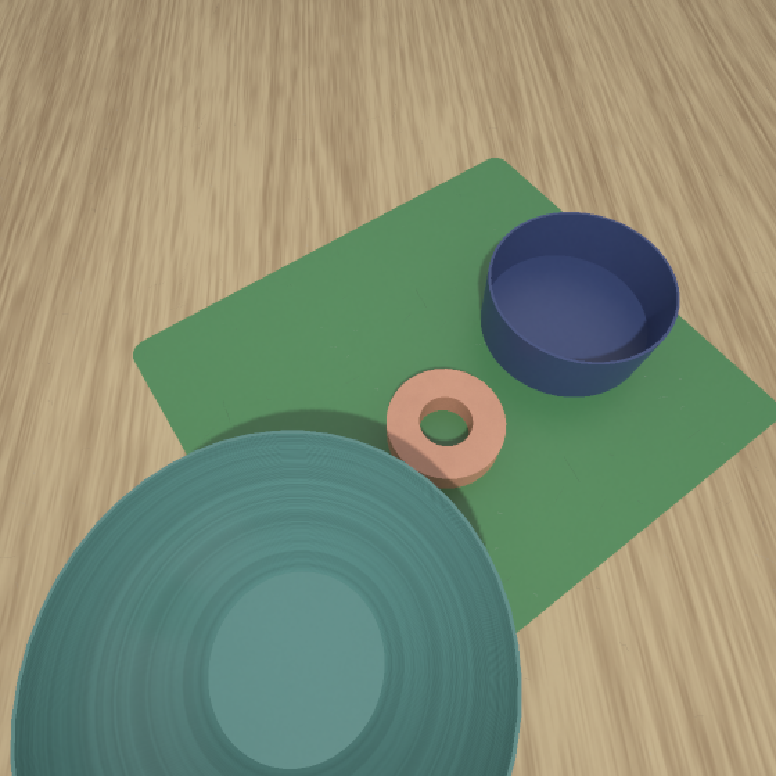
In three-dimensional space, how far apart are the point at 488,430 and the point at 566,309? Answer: 11.4cm
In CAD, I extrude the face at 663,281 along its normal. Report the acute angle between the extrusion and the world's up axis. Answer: 88 degrees
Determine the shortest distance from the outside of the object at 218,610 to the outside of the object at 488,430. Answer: 4.1cm
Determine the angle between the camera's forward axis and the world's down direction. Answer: 27 degrees
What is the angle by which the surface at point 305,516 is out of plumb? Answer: 43 degrees
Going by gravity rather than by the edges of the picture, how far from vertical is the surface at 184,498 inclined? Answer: 32 degrees
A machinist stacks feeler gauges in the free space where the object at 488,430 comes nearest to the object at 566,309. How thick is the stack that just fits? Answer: 2.5cm
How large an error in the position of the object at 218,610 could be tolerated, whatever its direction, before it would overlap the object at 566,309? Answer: 11.3cm
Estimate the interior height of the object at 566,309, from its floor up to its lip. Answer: 4.0cm
